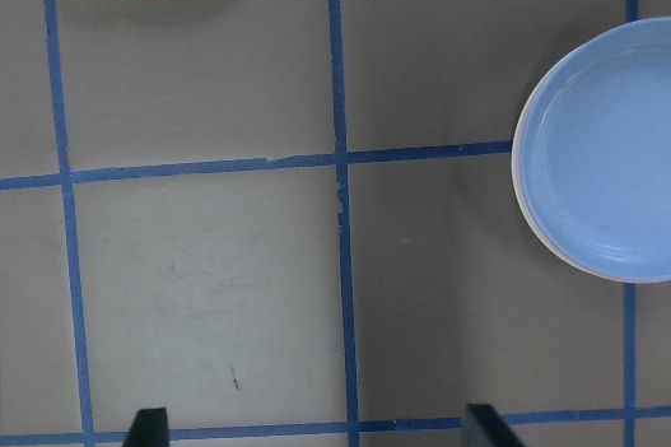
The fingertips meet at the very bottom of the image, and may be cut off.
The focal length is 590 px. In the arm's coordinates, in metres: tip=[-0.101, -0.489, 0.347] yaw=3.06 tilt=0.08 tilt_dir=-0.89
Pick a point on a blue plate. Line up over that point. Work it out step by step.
Blue plate: at (592, 133)
Going straight down, the gripper lands at: (306, 259)
Offset right in the image ≈ 0.236 m
Offset up in the image ≈ 0.104 m
Image right, in the arm's axes = (cos(yaw), sin(yaw)) = (cos(3.06), sin(3.06)) = (-0.997, 0.082)
Image up, in the arm's axes = (-sin(yaw), cos(yaw)) = (-0.082, -0.997)
Move = offset right × image right + offset up × image up = 0.236 × (-0.997, 0.082) + 0.104 × (-0.082, -0.997) = (-0.244, -0.084) m
New position = tip + move = (-0.101, -0.489) + (-0.244, -0.084) = (-0.345, -0.573) m
Distance to move = √((-0.244)² + (-0.084)²) = 0.258 m
Lined up already (within 0.02 m)? 0.258 ≥ 0.02, so no
